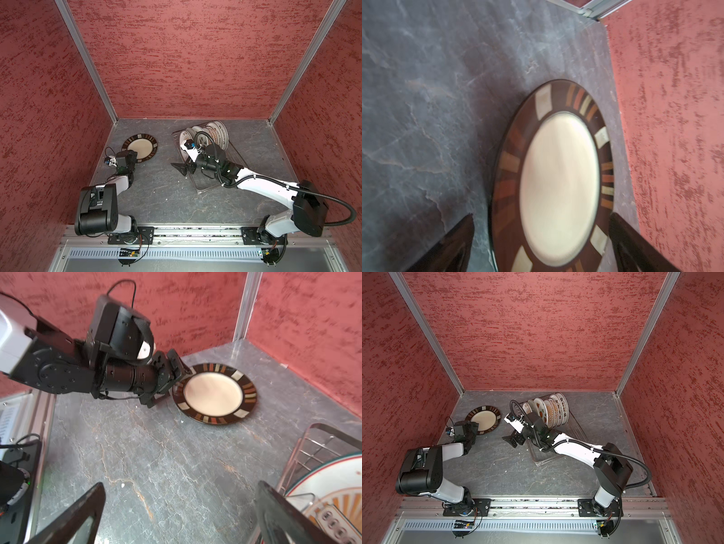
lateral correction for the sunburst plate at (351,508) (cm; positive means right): 19.6
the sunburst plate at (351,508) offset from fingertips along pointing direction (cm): 4.1
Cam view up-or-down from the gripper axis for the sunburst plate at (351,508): down
